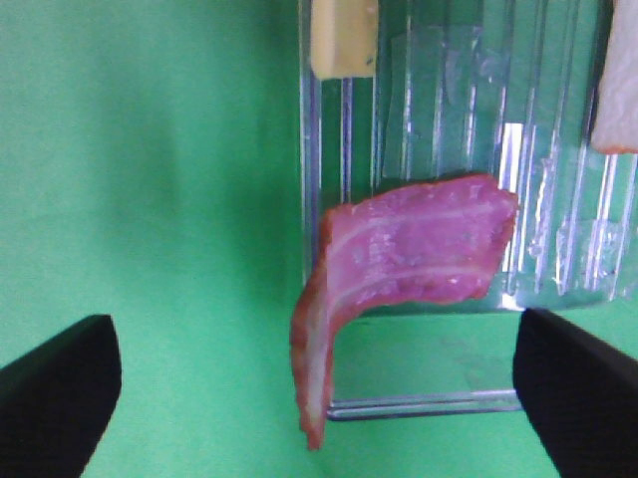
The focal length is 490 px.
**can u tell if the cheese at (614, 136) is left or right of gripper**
Right.

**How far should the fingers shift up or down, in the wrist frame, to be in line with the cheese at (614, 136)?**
Up 3.9 cm.

